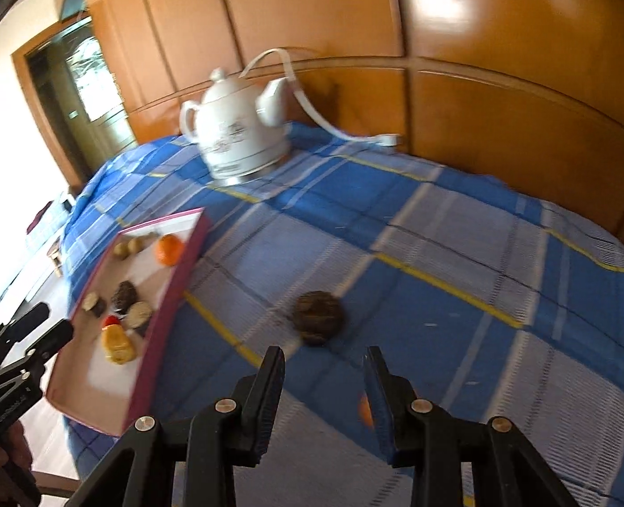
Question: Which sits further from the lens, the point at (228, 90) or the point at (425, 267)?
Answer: the point at (228, 90)

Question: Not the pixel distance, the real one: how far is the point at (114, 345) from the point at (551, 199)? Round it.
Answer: 23 in

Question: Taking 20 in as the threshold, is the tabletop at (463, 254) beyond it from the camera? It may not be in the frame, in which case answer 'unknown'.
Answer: no

